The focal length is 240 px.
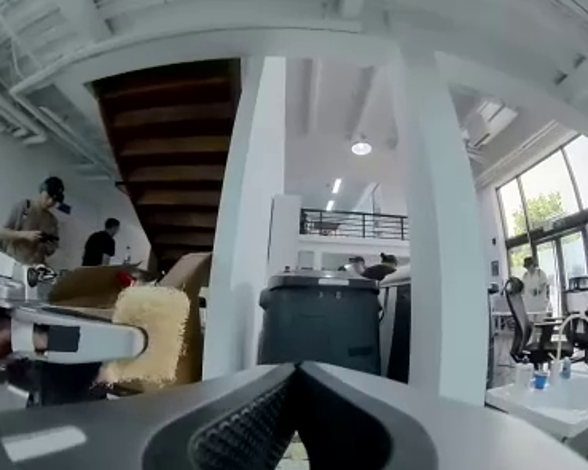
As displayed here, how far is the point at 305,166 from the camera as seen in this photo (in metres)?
6.535

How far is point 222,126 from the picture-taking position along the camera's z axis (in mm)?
1862

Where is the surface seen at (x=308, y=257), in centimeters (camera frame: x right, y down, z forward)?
(37.1, 57.9, 622.2)

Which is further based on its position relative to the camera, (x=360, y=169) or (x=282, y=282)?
(x=360, y=169)

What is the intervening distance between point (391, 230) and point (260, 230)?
542.1cm

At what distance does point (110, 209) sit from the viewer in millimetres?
3129

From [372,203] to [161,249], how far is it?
5853 millimetres

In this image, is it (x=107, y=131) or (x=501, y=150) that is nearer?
(x=107, y=131)

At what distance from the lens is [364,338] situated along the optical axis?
988 millimetres

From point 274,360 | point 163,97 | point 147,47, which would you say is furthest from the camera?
point 163,97

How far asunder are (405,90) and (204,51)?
1.236m

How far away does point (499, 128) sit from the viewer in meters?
4.524

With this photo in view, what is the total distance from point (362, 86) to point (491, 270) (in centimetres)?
562.9

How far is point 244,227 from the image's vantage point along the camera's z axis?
1.165 meters

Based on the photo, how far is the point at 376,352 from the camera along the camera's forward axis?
993 millimetres

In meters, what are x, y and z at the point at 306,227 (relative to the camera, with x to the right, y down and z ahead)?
(0.351, -0.225, 6.665)

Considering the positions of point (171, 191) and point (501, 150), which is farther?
point (501, 150)

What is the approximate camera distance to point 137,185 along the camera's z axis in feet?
7.327

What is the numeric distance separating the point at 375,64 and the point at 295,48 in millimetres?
514

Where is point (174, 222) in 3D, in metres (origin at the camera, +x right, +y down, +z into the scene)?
(-1.314, -0.148, 2.502)

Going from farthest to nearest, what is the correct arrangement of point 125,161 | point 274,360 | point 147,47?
1. point 125,161
2. point 147,47
3. point 274,360

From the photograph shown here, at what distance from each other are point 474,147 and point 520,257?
9.983 ft

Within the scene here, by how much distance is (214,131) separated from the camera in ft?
6.318
